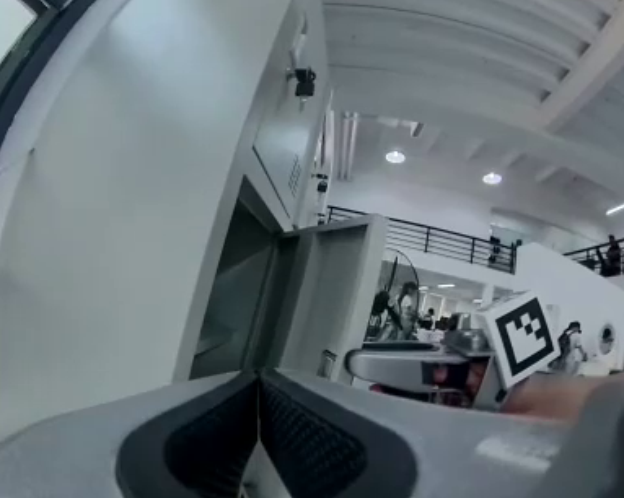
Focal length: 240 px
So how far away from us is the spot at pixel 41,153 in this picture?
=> Roughly 23.4 centimeters.
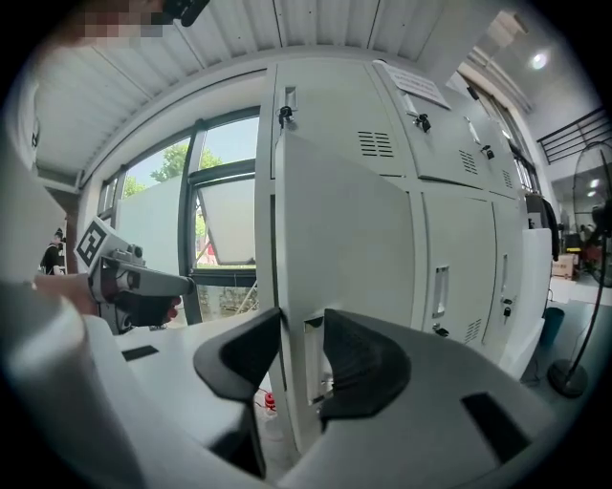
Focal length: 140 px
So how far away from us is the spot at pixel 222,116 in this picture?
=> Roughly 106.8 centimeters.
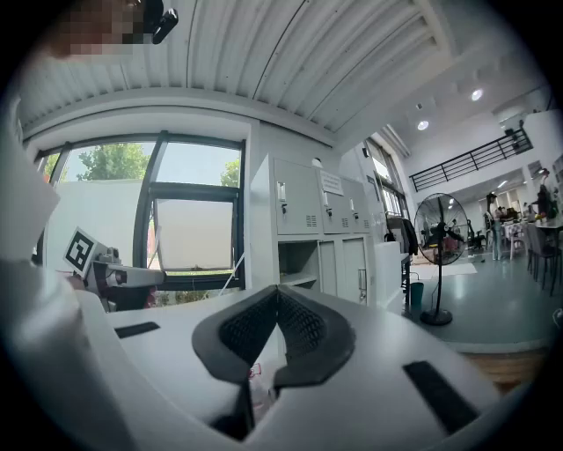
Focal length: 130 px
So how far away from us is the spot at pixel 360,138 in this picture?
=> Roughly 147.1 centimeters.
